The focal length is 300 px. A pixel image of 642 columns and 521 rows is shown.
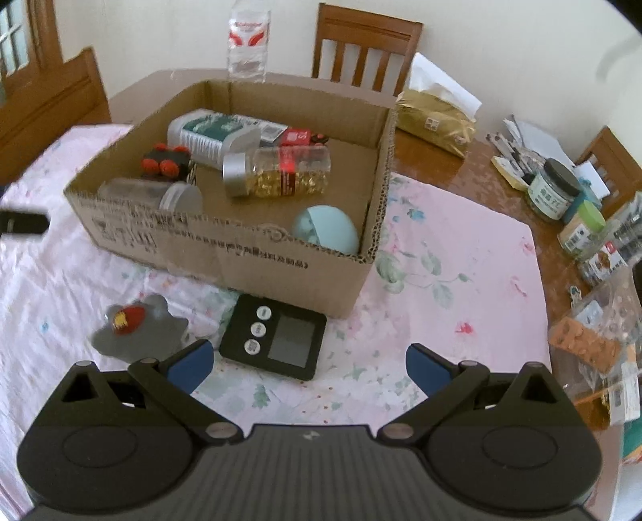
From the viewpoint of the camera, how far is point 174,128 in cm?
25.8

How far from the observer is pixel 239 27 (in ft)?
1.020

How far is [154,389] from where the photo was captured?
0.225 feet

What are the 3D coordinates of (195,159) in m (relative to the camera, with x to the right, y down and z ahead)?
(-0.118, -0.118, 0.275)

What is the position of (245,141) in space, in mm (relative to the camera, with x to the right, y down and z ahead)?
(-65, -133, 273)

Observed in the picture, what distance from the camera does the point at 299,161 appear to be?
237 millimetres

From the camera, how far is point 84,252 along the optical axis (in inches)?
9.28

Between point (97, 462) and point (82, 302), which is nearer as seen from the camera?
point (97, 462)

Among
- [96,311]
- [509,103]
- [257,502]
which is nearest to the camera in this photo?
[257,502]

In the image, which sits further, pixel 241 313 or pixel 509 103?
pixel 509 103

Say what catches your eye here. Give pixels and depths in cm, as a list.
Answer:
- capsule jar (281,172): 23.7 cm
- cardboard box (257,257): 18.4 cm
- white-green bottle (213,134): 25.5 cm
- pale blue egg case (325,229): 22.9 cm
- black digital timer (277,341): 20.6 cm
- tissue pack (435,116): 37.0 cm

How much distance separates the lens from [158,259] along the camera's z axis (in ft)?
0.722

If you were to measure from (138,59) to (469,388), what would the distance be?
1.794m

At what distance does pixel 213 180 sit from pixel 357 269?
0.188m

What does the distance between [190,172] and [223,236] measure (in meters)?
0.111

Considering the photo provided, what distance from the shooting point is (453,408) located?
0.062m

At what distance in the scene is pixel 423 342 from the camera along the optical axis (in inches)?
8.81

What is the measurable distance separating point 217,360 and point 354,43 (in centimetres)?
114.9
